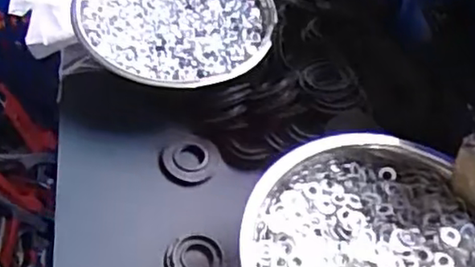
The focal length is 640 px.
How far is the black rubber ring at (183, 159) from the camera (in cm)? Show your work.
Opposite edges: (158, 161), (216, 161)
True span ≈ 4.7 cm
Span in the image = 216 − 158 = 58 px
Depth = focal length × true span ÷ span in the image = 640 × 4.7 ÷ 58 = 51.9 cm
